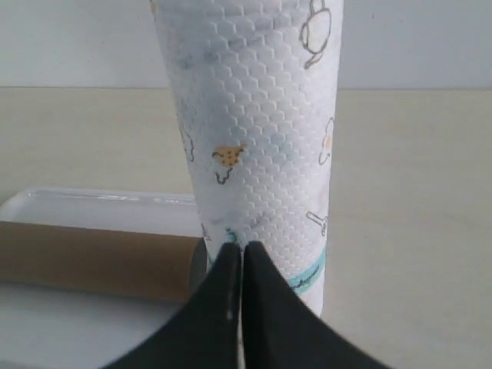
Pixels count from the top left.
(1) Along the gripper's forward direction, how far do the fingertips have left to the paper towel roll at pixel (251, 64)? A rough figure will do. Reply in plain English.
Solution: For the fingertips to be even with the paper towel roll at pixel (251, 64), the arm must advance 5 cm.
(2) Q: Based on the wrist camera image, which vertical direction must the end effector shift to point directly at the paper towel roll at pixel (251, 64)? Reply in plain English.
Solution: As shown by the wrist cam, the gripper reaches the paper towel roll at pixel (251, 64) in aim by moving up.
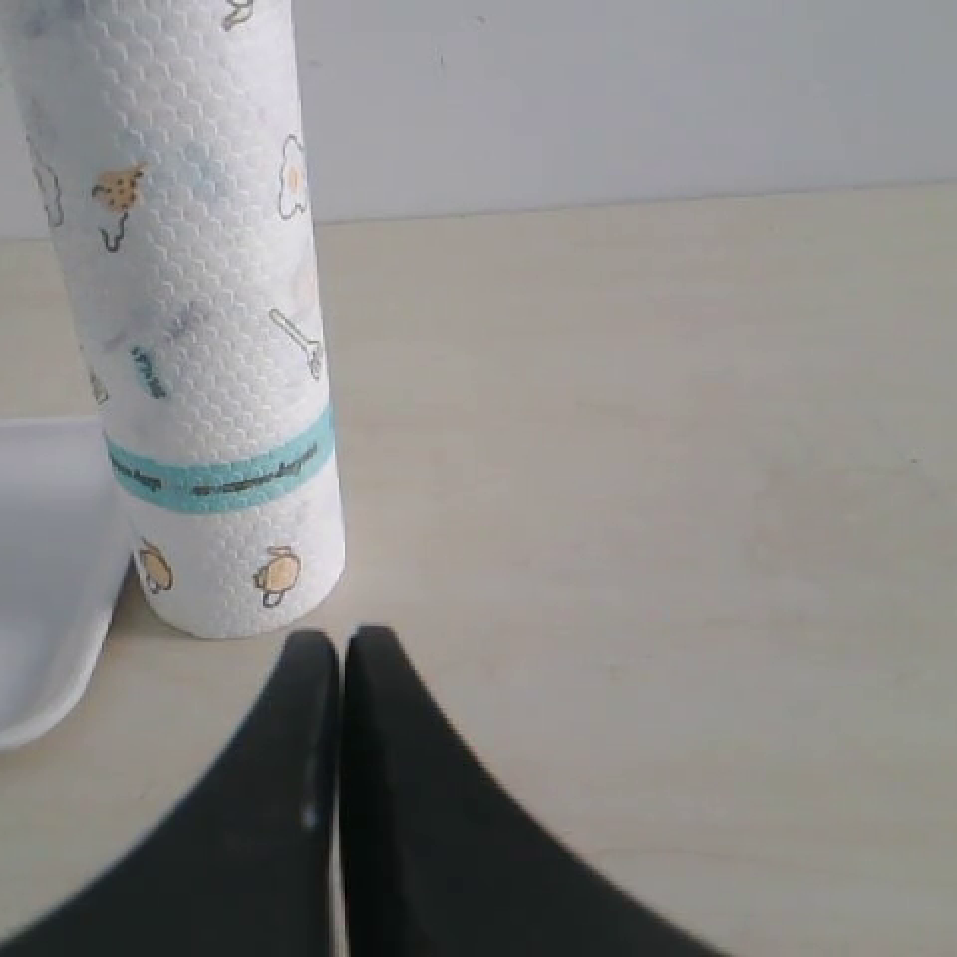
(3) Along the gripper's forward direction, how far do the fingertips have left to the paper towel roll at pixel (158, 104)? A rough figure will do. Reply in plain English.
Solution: For the fingertips to be even with the paper towel roll at pixel (158, 104), the arm must advance 17 cm.
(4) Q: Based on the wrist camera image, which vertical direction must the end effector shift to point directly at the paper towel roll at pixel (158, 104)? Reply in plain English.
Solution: As shown by the wrist cam, the gripper reaches the paper towel roll at pixel (158, 104) in aim by moving up.
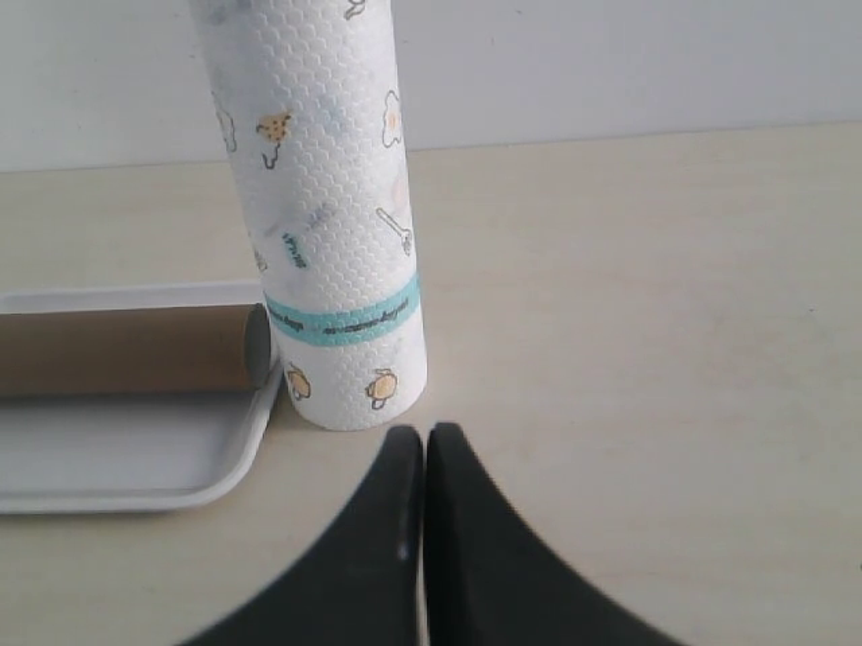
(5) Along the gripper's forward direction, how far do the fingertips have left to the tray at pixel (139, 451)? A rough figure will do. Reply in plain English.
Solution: For the fingertips to be even with the tray at pixel (139, 451), the arm must advance 21 cm.
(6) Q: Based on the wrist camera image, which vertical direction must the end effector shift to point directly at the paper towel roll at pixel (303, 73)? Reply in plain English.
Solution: As shown by the wrist cam, the gripper reaches the paper towel roll at pixel (303, 73) in aim by moving up.
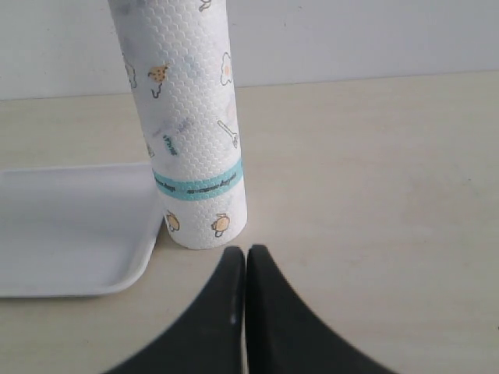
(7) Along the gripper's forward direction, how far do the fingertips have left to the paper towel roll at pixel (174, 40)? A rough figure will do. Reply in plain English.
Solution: For the fingertips to be even with the paper towel roll at pixel (174, 40), the arm must advance 17 cm.
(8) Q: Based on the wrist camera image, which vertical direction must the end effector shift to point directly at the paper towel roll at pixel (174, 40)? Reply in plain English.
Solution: As shown by the wrist cam, the gripper reaches the paper towel roll at pixel (174, 40) in aim by moving up.
